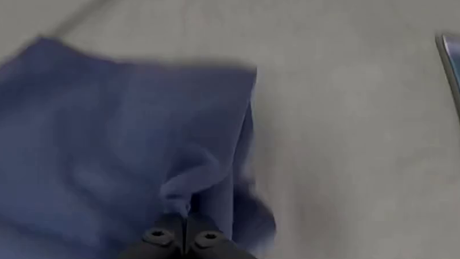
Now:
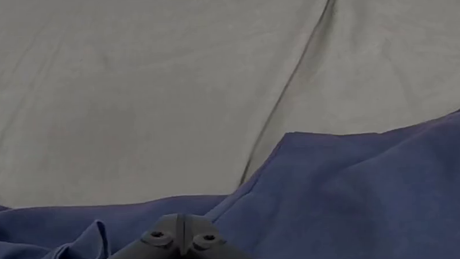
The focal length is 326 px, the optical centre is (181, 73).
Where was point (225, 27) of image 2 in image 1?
out of view
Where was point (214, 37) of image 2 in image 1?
out of view
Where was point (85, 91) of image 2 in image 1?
out of view
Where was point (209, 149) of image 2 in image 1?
out of view
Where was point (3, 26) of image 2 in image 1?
out of view
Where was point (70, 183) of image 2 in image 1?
out of view
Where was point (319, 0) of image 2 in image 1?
out of view
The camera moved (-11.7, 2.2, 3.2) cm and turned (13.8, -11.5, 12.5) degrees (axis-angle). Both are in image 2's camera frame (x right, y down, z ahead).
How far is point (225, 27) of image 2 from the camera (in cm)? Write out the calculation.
Same point in image 1: out of view, so can't triangulate
Estimated depth ≈ 33.9 cm
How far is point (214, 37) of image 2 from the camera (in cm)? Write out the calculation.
Same point in image 1: out of view, so can't triangulate
Estimated depth ≈ 33.3 cm
